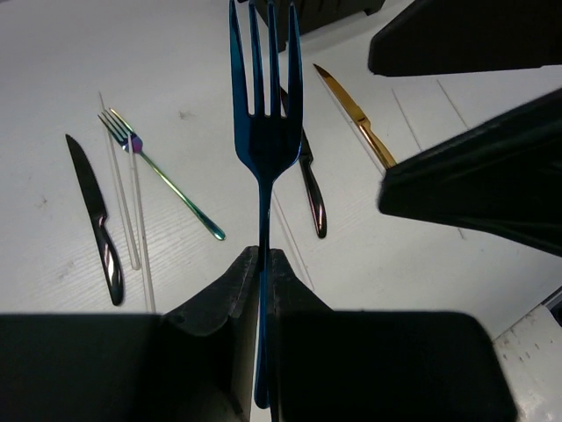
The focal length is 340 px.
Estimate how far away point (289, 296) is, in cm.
9.1
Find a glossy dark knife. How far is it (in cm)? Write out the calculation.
Position in the image: (84, 173)
Endpoints: (77, 141), (121, 301)
Apparent size = √((121 - 77)² + (301 - 141)²) = 166 px
Actual size ≈ 20.0 cm
Depth = focal length · actual size / apparent size = 340 · 20.0 / 166 = 41.0 cm
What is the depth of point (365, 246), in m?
0.424
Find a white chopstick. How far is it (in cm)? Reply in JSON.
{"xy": [133, 255], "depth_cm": 38.4}
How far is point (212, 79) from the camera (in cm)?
45.9
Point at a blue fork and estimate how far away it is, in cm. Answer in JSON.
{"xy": [266, 140], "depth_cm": 12.0}
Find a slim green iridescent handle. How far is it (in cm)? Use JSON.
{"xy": [199, 214], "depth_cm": 40.8}
